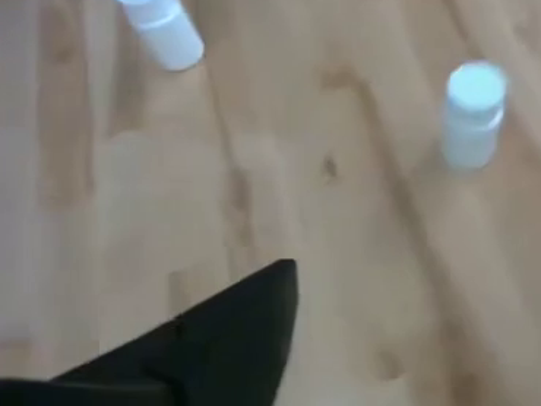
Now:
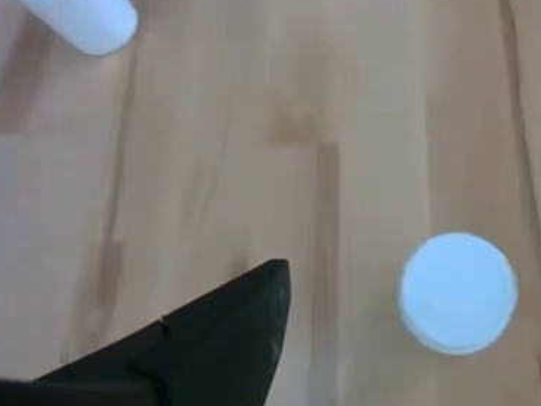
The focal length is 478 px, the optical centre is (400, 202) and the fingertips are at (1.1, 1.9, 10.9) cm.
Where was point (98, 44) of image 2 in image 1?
[182, 61]
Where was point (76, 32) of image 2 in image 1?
[171, 53]
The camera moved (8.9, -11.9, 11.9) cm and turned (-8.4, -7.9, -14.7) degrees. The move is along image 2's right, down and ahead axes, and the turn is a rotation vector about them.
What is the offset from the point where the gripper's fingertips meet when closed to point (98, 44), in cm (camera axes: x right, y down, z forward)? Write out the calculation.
Same point in image 1: (182, 61)
Lens distortion: small
Corrected for the turn = (182, 61) rotated by (8.4, 7.9, 14.7) degrees = (297, -54)
Disparity in x = 297 − 98 = 199 px
Pixels from centre = 297 − 400 = -103 px
Depth = (focal length × move right − pixels from centre × move ahead) / disparity = (478 × 8.9 − (-103) × 11.9) / 199 = (4254.2 − (-1225.7)) / 199 = 5479.9 / 199 = 27.5 cm
Right of the camera ≈ -17.6 cm
Down from the camera ≈ -9.2 cm
Offset = (right, down, depth) − fingertips = (-17.6, -9.2, 27.5) − (1.1, 1.9, 10.9) = (-18.7, -11.1, 16.6) cm
If I closed now, would that point be between the fingertips? no
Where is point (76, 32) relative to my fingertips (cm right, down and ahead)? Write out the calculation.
Same point in image 1: (171, 53)
Lens distortion: small
Corrected for the turn = (171, 53) rotated by (8.4, 7.9, 14.7) degrees = (289, -65)
Disparity in x = 289 − 76 = 213 px
Pixels from centre = 289 − 400 = -111 px
Depth = (focal length × move right − pixels from centre × move ahead) / disparity = (478 × 8.9 − (-111) × 11.9) / 213 = (4254.2 − (-1320.9)) / 213 = 5575.1 / 213 = 26.2 cm
Right of the camera ≈ -18.0 cm
Down from the camera ≈ -9.4 cm
Offset = (right, down, depth) − fingertips = (-18.0, -9.4, 26.2) − (1.1, 1.9, 10.9) = (-19.1, -11.3, 15.3) cm
If I closed now, would that point be between the fingertips? no
